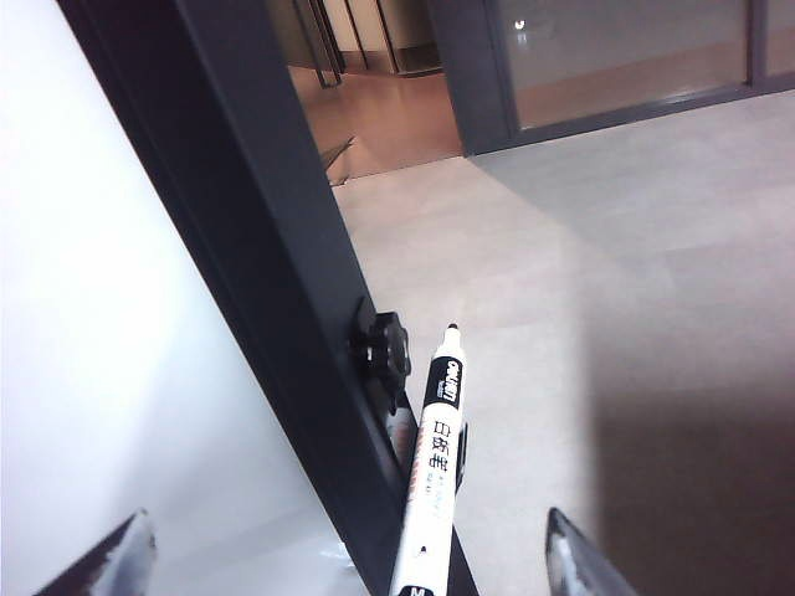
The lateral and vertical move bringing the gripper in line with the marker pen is 14 millimeters right and 65 millimeters down.
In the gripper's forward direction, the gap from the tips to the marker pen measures 38 millimeters.
